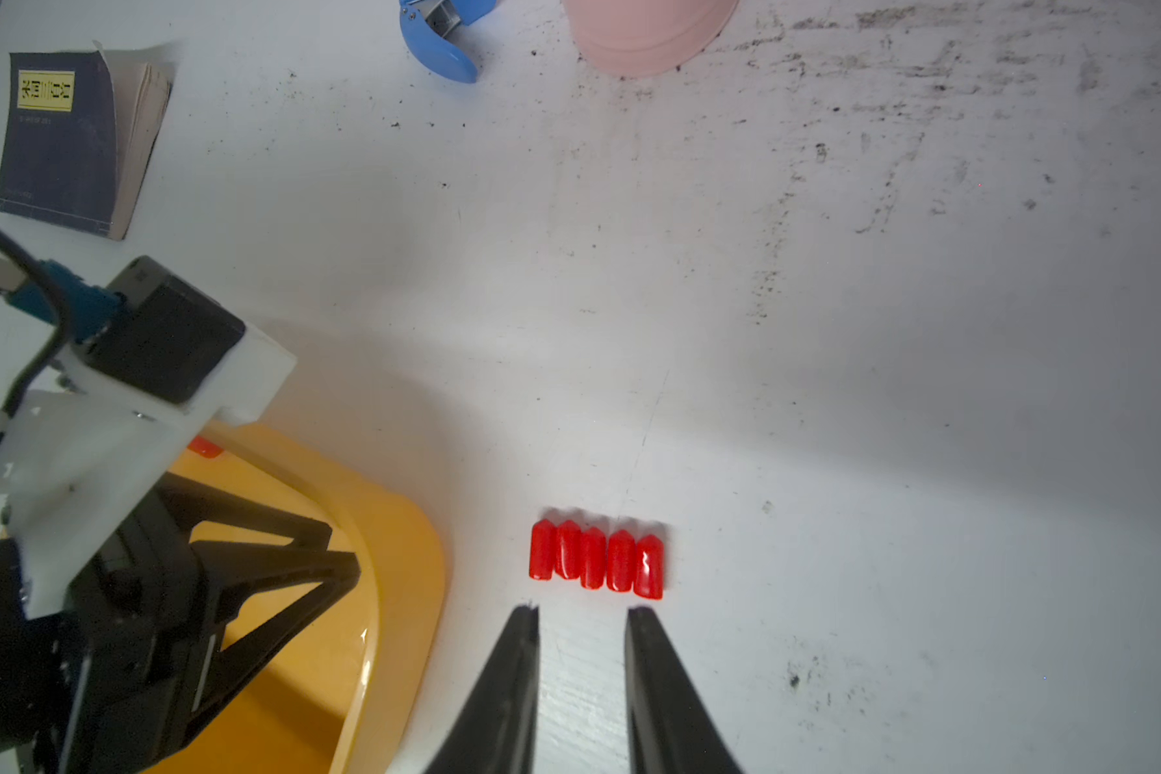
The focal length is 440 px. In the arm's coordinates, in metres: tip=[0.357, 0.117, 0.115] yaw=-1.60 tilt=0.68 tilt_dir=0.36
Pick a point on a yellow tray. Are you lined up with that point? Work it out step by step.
Yellow tray: at (319, 715)
Spot straight below the gripper: (641, 544)
Gap right in the picture ≈ -0.172 m
Gap up in the picture ≈ -0.093 m
Picture right, in the arm's axes = (cos(yaw), sin(yaw)) = (cos(-1.60), sin(-1.60)) = (-0.029, -1.000)
Picture up, in the arm's axes = (-sin(yaw), cos(yaw)) = (1.000, -0.029)
Move = gap right × picture right + gap up × picture up = -0.172 × (-0.029, -1.000) + (-0.093) × (1.000, -0.029) = (-0.088, 0.175) m
New position = tip + move = (0.357, 0.117) + (-0.088, 0.175) = (0.269, 0.292) m
Length of the move = √((-0.088)² + 0.175²) = 0.196 m
Lined up (within 0.02 m)? 0.196 ≥ 0.02, so no
